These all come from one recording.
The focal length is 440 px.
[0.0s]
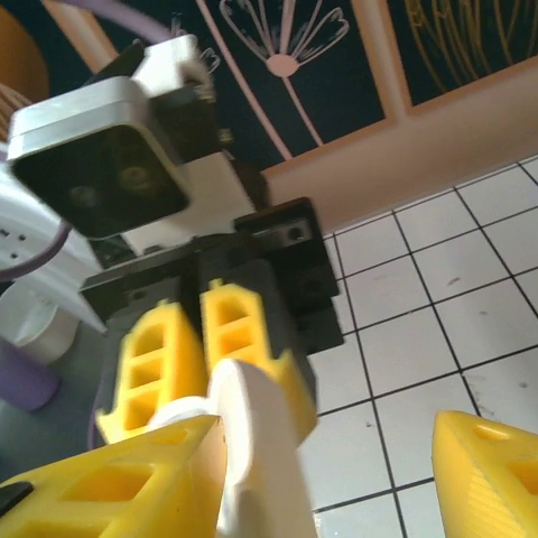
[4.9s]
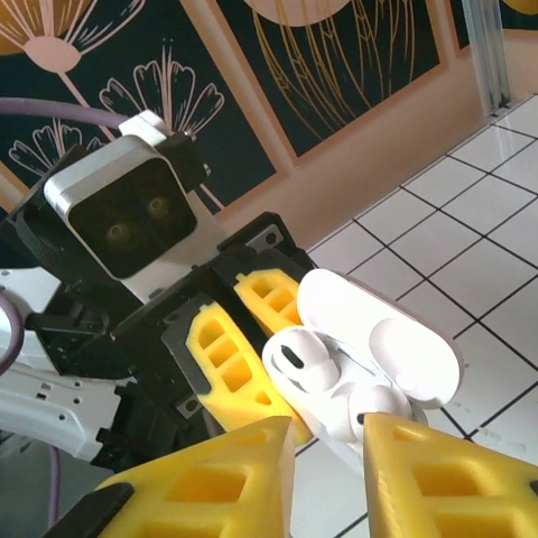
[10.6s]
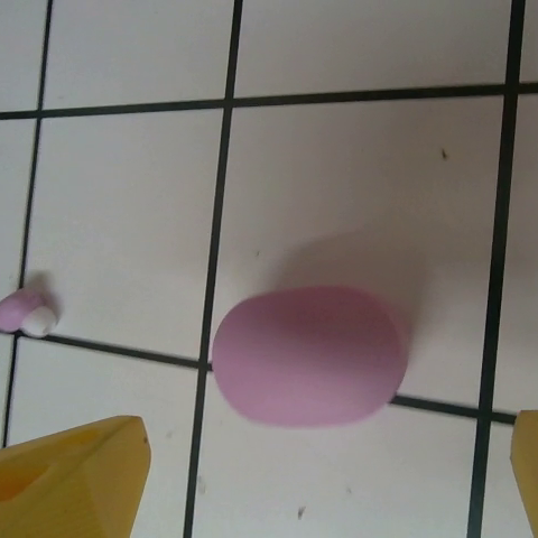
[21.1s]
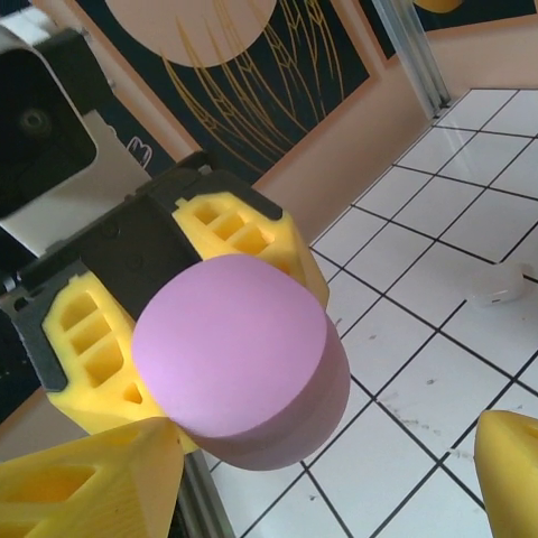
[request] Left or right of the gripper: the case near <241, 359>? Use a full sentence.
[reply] Relative to my fingers, the case near <241, 359> is on my left.
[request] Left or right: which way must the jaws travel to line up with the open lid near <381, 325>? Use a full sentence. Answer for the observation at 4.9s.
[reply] The lateral correction needed for the open lid near <381, 325> is to the right.
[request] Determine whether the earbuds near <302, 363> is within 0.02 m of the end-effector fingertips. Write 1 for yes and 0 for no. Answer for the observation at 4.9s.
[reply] 0
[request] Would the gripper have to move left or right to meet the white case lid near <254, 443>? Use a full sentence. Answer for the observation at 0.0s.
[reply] Measured against the claw, the white case lid near <254, 443> lies left.
